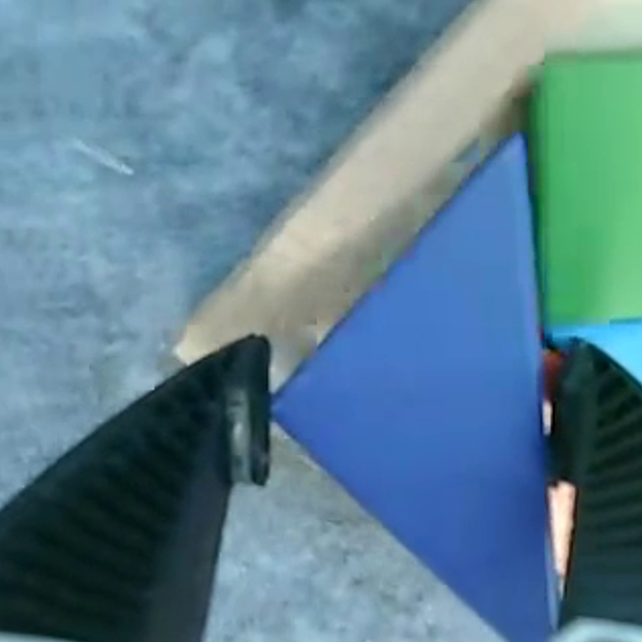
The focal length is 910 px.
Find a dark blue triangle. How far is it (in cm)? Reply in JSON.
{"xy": [413, 403], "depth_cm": 11.1}
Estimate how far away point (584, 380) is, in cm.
11.0
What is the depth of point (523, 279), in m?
0.108
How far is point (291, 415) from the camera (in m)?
0.113
